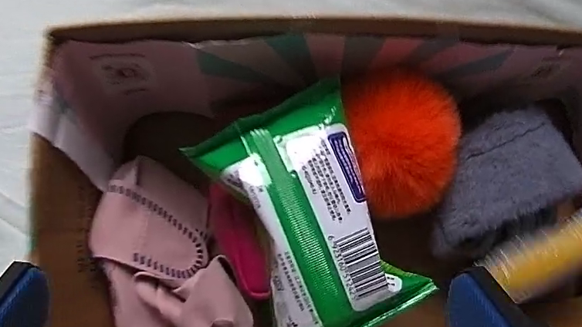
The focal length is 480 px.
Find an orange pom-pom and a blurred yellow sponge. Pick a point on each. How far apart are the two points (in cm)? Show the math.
Orange pom-pom: pixel (401, 144), depth ≈ 19.9 cm
Blurred yellow sponge: pixel (567, 241), depth ≈ 18.2 cm
Offset in the image plane ≈ 9.3 cm
Depth offset = 19.9 - 18.2 = 1.7 cm
Distance = √(offset in the image plane² + depth offset²) = √(9.3² + 1.7²) = 9.5 cm
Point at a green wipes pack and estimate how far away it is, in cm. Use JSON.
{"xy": [312, 233], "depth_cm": 18.8}
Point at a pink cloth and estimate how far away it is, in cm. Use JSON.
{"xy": [166, 271], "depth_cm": 21.5}
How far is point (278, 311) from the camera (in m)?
0.191
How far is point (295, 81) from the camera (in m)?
0.229
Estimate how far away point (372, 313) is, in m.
0.189
